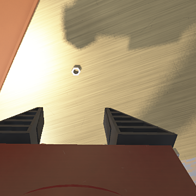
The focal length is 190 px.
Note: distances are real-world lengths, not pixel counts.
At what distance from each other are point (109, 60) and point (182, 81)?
98mm

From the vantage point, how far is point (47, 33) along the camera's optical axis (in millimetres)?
201

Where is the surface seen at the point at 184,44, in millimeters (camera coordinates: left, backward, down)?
(-96, -225, -60)

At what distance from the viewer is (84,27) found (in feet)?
0.663

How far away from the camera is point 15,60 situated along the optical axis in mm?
211

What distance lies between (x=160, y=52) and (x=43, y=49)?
0.439 ft

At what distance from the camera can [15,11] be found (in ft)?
0.599

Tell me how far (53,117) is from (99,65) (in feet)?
0.327

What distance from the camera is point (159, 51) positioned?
0.742 feet

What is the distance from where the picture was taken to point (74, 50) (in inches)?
8.42

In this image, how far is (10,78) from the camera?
0.222m

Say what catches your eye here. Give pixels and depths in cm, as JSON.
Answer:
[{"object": "nut", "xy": [75, 73], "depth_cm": 22.6}]

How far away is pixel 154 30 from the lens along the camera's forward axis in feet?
0.699

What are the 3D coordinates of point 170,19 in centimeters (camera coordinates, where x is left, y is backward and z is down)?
(-7.4, -20.9, -8.2)
